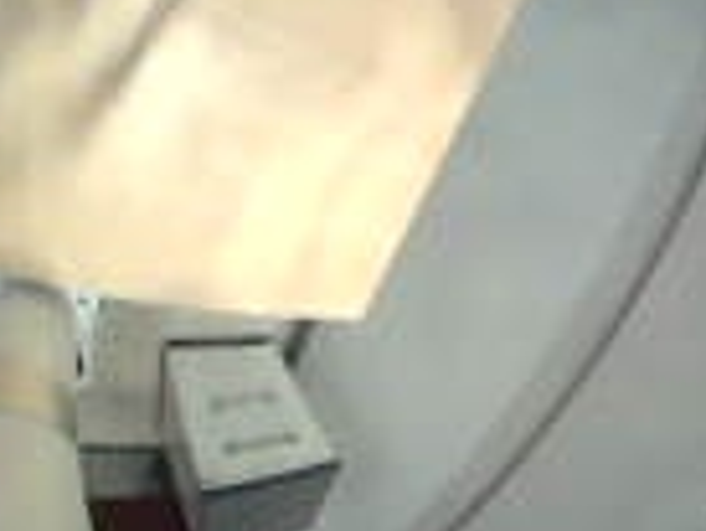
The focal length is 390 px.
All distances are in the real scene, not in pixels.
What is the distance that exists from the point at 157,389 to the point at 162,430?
0.200 m

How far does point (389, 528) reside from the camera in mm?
1042

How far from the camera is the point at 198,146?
0.274 m

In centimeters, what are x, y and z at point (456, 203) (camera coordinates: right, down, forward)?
(25.5, -14.9, 92.8)

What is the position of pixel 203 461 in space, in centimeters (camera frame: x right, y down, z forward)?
(-38.5, 50.7, 93.9)

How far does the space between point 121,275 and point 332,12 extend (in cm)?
27.1

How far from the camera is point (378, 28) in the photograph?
0.282 meters

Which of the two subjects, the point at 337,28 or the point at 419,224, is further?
the point at 419,224

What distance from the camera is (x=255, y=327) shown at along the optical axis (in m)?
1.374

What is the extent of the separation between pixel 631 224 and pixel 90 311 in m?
0.814

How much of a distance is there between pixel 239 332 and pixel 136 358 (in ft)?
1.175

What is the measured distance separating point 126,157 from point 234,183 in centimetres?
8.6

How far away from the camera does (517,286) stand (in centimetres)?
78.9

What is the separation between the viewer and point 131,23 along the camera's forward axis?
0.668ft

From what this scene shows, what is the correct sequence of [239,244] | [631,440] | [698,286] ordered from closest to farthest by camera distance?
1. [239,244]
2. [698,286]
3. [631,440]

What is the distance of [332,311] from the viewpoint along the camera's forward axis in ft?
1.454

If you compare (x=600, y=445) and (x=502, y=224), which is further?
(x=502, y=224)

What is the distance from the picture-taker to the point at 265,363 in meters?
1.313

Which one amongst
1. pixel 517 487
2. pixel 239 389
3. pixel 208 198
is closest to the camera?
pixel 208 198

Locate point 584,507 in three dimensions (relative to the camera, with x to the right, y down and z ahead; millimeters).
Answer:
(430, 505, 632)

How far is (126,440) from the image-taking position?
142.4cm

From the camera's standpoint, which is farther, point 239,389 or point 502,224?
point 239,389

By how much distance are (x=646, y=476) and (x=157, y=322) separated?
130.4 cm
